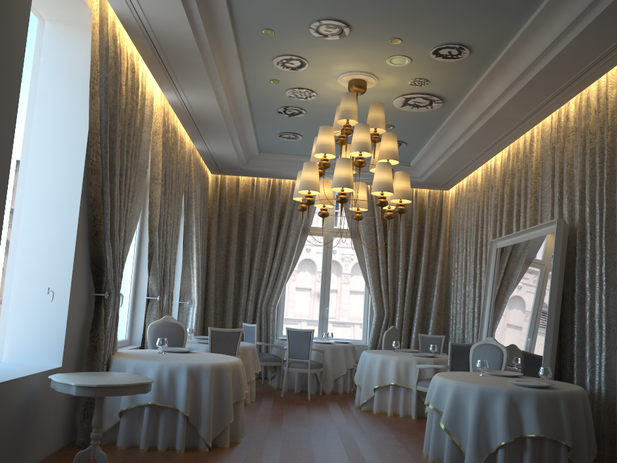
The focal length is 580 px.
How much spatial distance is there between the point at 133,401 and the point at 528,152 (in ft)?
20.5

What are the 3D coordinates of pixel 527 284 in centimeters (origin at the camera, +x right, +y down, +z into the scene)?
(277, 66, 730)

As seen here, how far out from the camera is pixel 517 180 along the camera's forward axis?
8.55 metres

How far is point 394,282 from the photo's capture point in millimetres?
11941

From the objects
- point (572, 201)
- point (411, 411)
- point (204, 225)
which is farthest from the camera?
point (204, 225)

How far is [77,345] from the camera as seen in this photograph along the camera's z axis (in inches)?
221

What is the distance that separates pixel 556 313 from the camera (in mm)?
6418

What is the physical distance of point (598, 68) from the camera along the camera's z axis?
5949mm

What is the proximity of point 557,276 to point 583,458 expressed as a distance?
78.8 inches

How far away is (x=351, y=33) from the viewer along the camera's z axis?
6093 millimetres

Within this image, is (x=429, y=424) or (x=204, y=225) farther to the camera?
(x=204, y=225)

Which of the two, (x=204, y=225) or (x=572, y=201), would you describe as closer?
(x=572, y=201)

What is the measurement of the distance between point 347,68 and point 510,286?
365cm

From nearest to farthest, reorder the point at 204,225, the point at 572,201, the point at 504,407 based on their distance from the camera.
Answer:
the point at 504,407 → the point at 572,201 → the point at 204,225

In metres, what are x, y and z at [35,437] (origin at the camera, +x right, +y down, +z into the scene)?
(-2.27, 1.71, 4.80)

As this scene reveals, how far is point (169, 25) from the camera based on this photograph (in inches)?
222

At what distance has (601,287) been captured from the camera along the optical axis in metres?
6.09

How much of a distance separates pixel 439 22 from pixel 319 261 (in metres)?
13.4

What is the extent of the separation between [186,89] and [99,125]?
2038mm

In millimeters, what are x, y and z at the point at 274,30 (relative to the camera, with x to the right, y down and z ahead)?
(-355, -2121, 6147)

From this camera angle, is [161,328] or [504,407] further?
[161,328]

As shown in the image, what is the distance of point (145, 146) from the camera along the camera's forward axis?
23.6 ft

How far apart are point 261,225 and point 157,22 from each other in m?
6.58
